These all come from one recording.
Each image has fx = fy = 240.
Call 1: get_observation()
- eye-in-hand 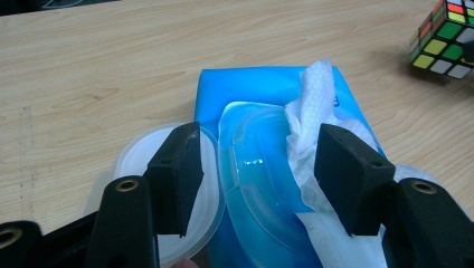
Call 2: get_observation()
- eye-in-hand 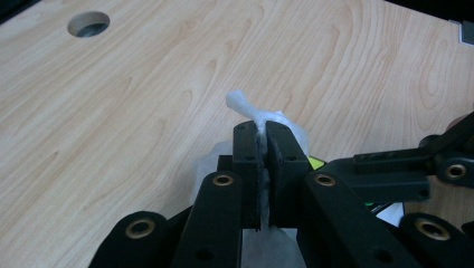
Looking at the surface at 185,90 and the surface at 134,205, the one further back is the surface at 185,90.
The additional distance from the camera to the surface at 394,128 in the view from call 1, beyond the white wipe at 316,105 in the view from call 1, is 9.7 cm.
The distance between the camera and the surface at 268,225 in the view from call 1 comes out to 10.9 cm.
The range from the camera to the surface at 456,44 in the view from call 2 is 29.7 cm.
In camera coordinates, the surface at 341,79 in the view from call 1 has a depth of 19.3 cm.
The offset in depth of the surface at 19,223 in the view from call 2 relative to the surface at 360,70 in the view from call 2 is -8.7 cm.
